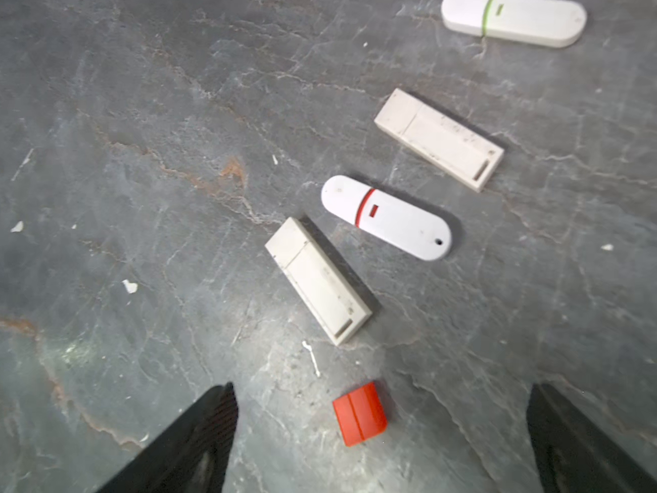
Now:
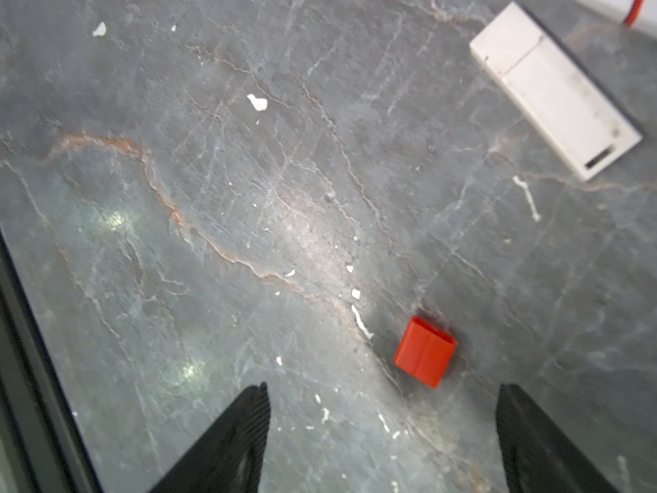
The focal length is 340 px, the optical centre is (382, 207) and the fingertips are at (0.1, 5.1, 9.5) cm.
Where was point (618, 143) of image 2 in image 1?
[353, 318]
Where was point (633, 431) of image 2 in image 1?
out of view
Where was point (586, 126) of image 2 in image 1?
[334, 306]
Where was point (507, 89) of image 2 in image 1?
[287, 278]
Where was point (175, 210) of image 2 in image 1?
[57, 384]
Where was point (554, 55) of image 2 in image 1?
[314, 254]
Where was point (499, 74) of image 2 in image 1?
[282, 268]
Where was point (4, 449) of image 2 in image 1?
out of view
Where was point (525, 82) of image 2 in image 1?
[297, 274]
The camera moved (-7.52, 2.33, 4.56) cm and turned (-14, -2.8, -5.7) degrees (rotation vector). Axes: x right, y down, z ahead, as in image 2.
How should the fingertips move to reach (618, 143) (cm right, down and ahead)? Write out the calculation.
Match in image 1: (353, 318)
Lens distortion: small
Without the rotation = (353, 318) rotated by (14, 2.8, 5.7) degrees = (364, 229)
Disparity in x = 364 − 618 = -254 px
Pixels from centre = 364 − 382 = -18 px
Depth = (focal length × move right − pixels from centre × move ahead) / disparity = (340 × (-7.52) − (-18) × 4.56) / (-254) = (-2556.8 − (-82.08)) / (-254) = -2474.72 / (-254) = 9.7 cm
Right of the camera = (x − centre x) × depth / focal length = (618 − 382) × 9.7 / 340 = 6.7 cm
Down from the camera = (y − centre y) × depth / focal length = (143 − 207) × 9.7 / 340 = -1.8 cm
From the fingertips = (right, down, depth) − fingertips = (6.7, -1.8, 9.7) − (0.1, 5.1, 9.5) = (6.6, -6.9, 0.2) cm
Between the fingers? no
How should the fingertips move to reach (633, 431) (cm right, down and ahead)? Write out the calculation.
Match in image 1: out of view, so can't triangulate
Estimated depth ≈ 10.1 cm
Right of the camera ≈ 7.5 cm
Down from the camera ≈ 6.2 cm
From the fingertips = (right, down, depth) − fingertips = (7.5, 6.2, 10.1) − (0.1, 5.1, 9.5) = (7.4, 1.1, 0.6) cm
Between the fingers? no
